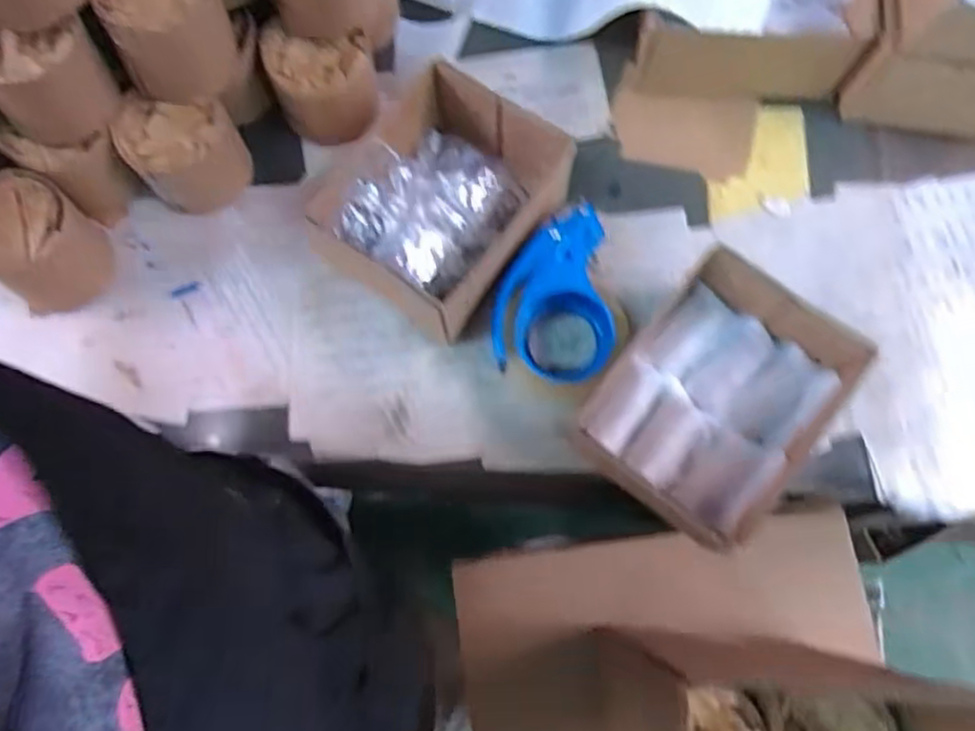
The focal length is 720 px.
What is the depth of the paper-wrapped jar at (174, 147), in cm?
64.5
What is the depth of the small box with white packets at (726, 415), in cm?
56.7
